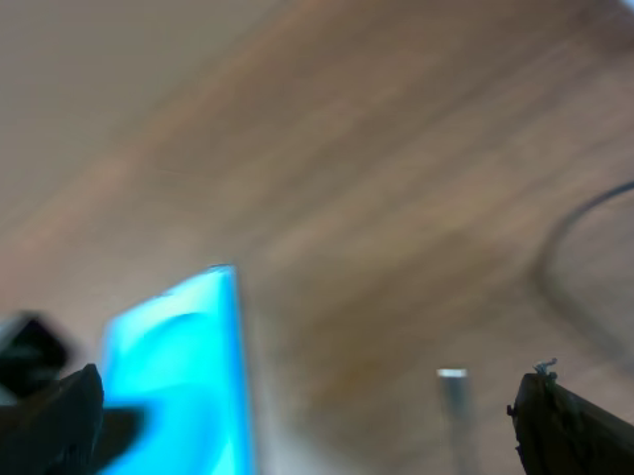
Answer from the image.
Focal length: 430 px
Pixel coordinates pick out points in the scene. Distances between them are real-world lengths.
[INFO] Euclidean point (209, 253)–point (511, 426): 12.3 in
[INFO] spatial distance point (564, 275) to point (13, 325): 14.5 in
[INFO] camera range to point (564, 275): 13.2 in
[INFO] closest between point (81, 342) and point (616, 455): Point (616, 455)
